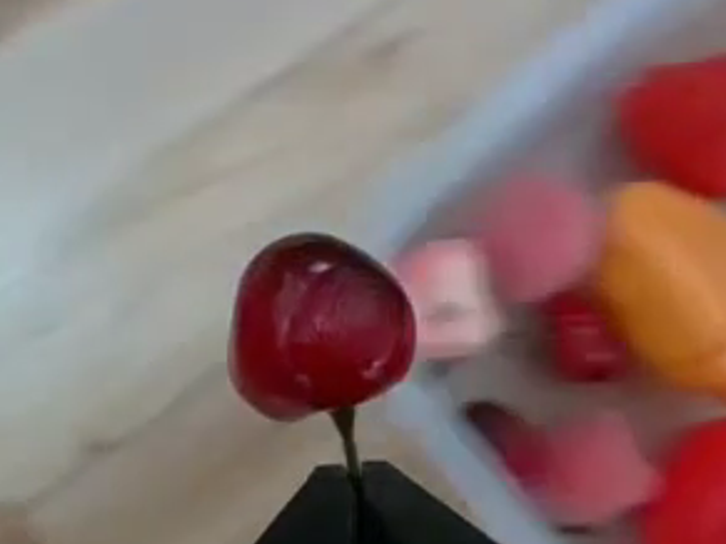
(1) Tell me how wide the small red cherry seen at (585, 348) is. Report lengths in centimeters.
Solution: 1.6 cm
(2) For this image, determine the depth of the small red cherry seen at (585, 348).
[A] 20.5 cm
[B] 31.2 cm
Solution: A
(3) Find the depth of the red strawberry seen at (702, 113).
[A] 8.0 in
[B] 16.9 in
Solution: A
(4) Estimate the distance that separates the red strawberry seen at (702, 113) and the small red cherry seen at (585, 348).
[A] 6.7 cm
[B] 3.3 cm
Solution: A
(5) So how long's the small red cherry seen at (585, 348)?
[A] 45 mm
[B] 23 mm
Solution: B
